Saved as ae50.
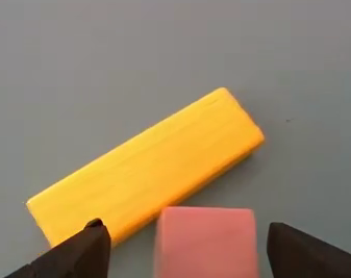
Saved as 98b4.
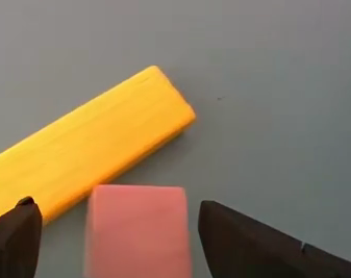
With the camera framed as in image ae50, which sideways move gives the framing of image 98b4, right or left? right
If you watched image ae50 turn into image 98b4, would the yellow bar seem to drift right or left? left
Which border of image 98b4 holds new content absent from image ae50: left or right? right
